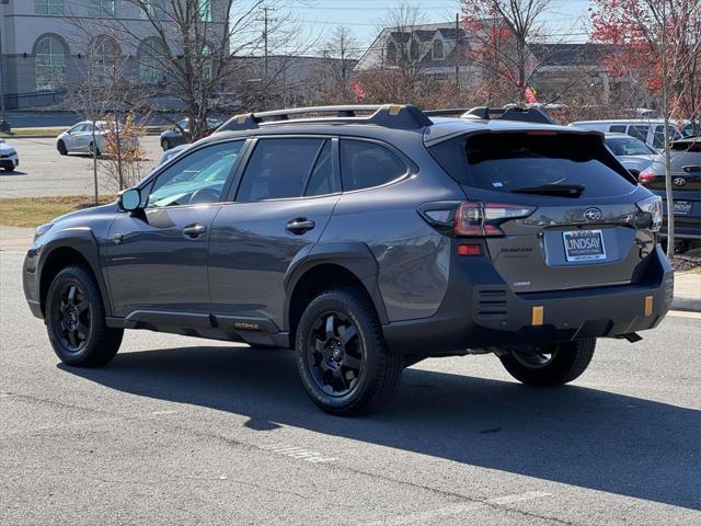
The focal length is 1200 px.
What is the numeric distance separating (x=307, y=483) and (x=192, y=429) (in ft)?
4.65

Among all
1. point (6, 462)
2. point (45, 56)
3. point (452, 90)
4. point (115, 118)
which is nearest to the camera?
point (6, 462)

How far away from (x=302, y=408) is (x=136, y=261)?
1.74 m

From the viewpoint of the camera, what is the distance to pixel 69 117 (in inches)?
2995

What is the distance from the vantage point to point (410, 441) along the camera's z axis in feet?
22.3

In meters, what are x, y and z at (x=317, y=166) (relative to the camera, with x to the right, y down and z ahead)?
(-0.21, -0.62, 7.64)

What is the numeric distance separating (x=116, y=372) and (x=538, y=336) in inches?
143

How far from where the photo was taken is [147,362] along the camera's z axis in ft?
31.1

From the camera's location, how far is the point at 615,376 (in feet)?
28.5

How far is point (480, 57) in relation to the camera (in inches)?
1366

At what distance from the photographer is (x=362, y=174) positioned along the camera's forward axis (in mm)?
7395

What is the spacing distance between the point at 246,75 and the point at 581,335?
706 inches

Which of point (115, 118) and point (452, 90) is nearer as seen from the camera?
point (115, 118)

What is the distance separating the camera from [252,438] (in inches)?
271

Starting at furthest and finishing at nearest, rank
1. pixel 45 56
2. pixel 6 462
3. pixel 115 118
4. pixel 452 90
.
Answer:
1. pixel 45 56
2. pixel 452 90
3. pixel 115 118
4. pixel 6 462

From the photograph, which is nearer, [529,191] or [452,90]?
[529,191]

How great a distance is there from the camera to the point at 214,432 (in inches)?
278

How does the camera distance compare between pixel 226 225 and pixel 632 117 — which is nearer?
pixel 226 225

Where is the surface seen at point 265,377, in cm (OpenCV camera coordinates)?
(-62, 84, 880)

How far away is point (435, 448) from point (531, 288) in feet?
3.43

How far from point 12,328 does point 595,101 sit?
26976 millimetres

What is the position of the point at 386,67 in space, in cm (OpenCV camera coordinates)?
(111, -607, 3731)

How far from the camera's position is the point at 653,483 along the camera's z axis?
5.91 metres
